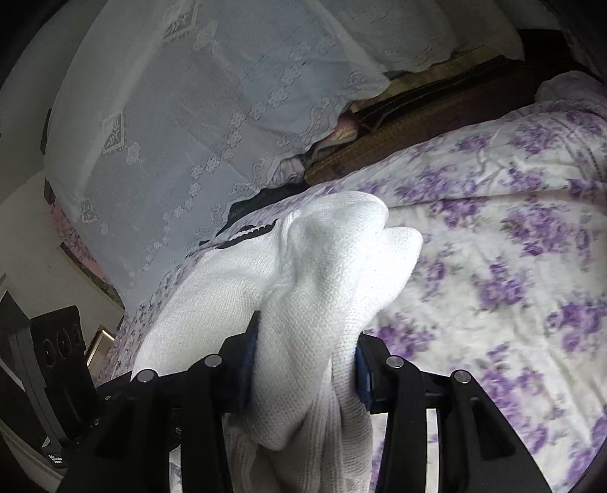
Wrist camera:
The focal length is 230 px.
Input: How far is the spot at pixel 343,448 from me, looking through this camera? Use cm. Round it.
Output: 8
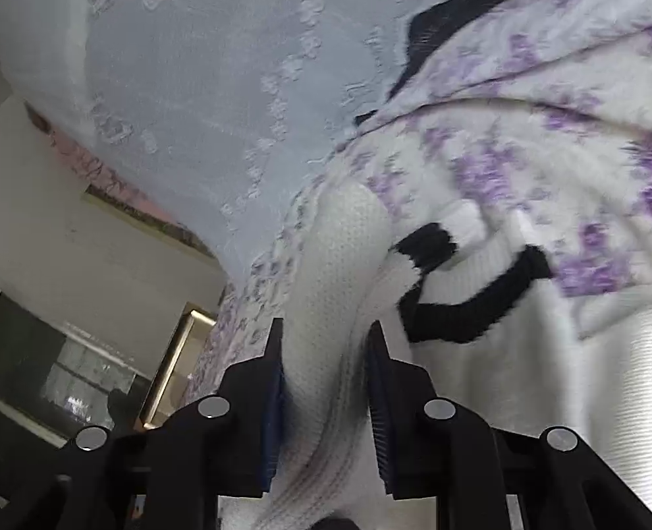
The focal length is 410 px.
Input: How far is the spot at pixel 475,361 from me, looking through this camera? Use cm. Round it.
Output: 19
